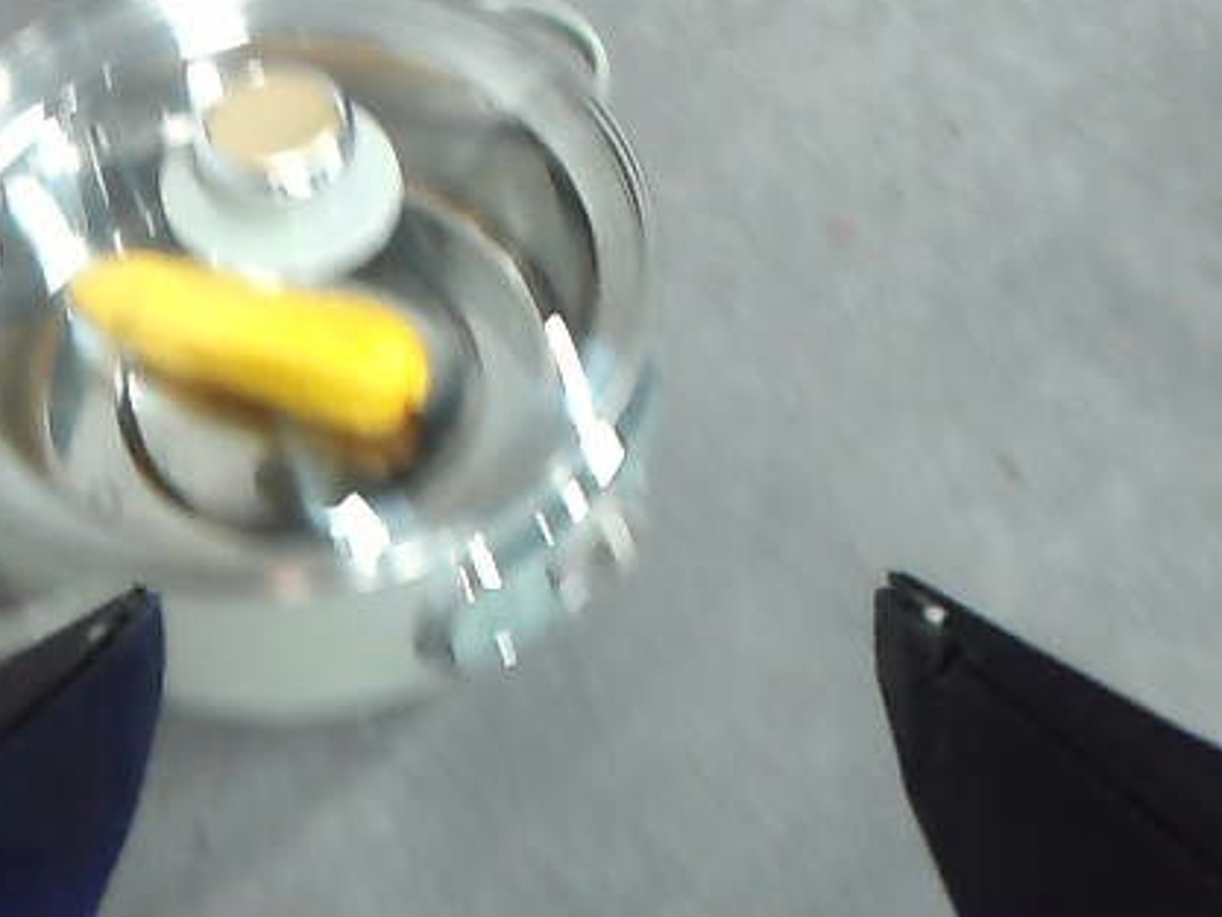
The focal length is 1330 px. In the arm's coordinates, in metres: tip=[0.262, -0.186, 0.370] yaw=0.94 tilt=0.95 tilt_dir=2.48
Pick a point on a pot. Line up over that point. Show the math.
Pot: at (268, 651)
Going straight down, the gripper lands: below the picture
Gap right in the picture ≈ -0.066 m
Gap up in the picture ≈ 0.100 m
Picture right, in the arm's axes = (cos(yaw), sin(yaw)) = (cos(0.94), sin(0.94)) = (0.590, 0.808)
Picture up, in the arm's axes = (-sin(yaw), cos(yaw)) = (-0.808, 0.590)
Move = gap right × picture right + gap up × picture up = -0.066 × (0.590, 0.808) + 0.100 × (-0.808, 0.590) = (-0.120, 0.006) m
Target = tip + move = (0.262, -0.186) + (-0.120, 0.006) = (0.142, -0.180) m
Distance to move = √((-0.120)² + 0.006²) = 0.120 m
Already lined up (within 0.02 m)? 0.120 ≥ 0.02, so no
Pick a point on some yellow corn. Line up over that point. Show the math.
Yellow corn: at (259, 341)
Going straight down, the gripper lands: below the picture
Gap right in the picture ≈ -0.083 m
Gap up in the picture ≈ 0.220 m
Picture right, in the arm's axes = (cos(yaw), sin(yaw)) = (cos(0.94), sin(0.94)) = (0.590, 0.808)
Picture up, in the arm's axes = (-sin(yaw), cos(yaw)) = (-0.808, 0.590)
Move = gap right × picture right + gap up × picture up = -0.083 × (0.590, 0.808) + 0.220 × (-0.808, 0.590) = (-0.227, 0.063) m
Target = tip + move = (0.262, -0.186) + (-0.227, 0.063) = (0.035, -0.123) m
Distance to move = √((-0.227)² + 0.063²) = 0.236 m
Already lined up (within 0.02 m)? 0.236 ≥ 0.02, so no
